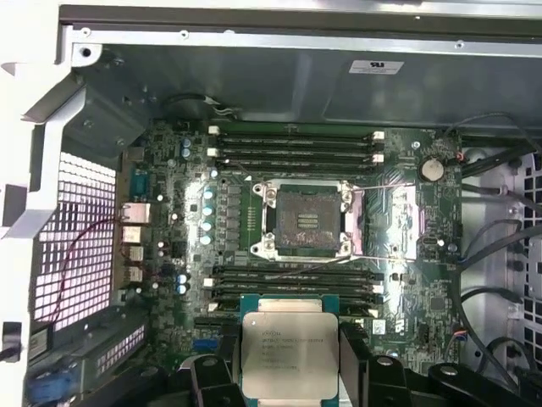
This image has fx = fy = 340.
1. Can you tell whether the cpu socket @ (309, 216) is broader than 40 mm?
Yes.
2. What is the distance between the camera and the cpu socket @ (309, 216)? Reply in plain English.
The cpu socket @ (309, 216) sits about 309 mm away.
